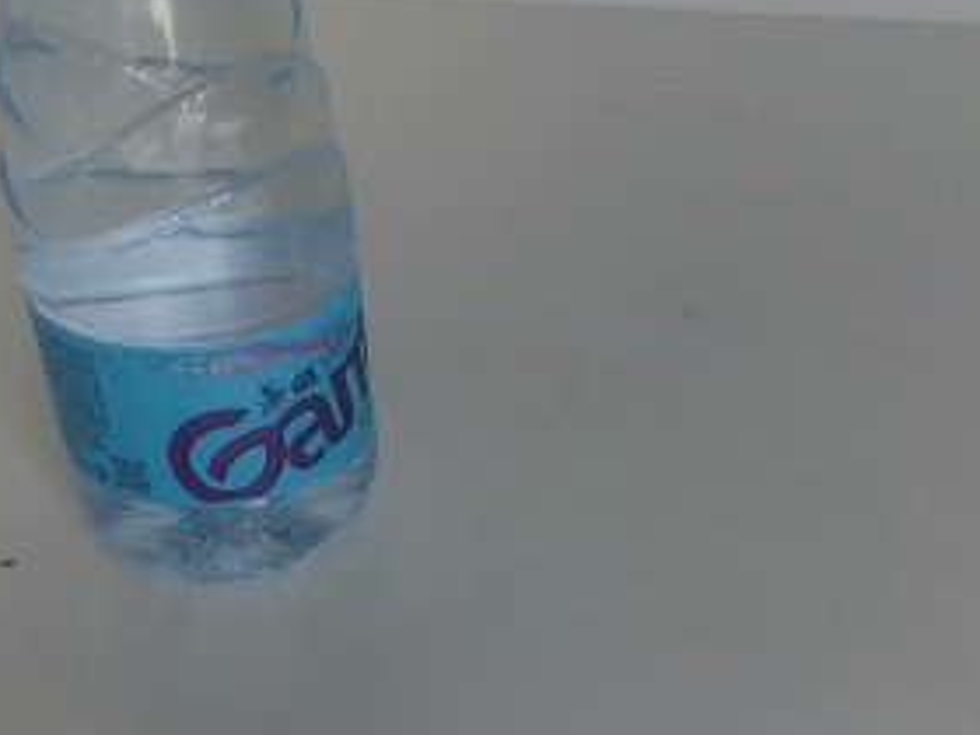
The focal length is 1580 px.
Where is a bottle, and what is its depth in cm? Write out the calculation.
Position in the image: (176, 190)
Edge pixels: (21, 264), (352, 228)
Apparent size = sqrt((352 - 21)^2 + (264 - 228)^2) = 333 px
True size: about 6.1 cm
Depth = focal length * true size / apparent size = 1580 * 6.1 / 333 = 28.9 cm
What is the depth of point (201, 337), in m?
0.294
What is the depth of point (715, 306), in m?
0.438
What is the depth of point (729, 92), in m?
0.547
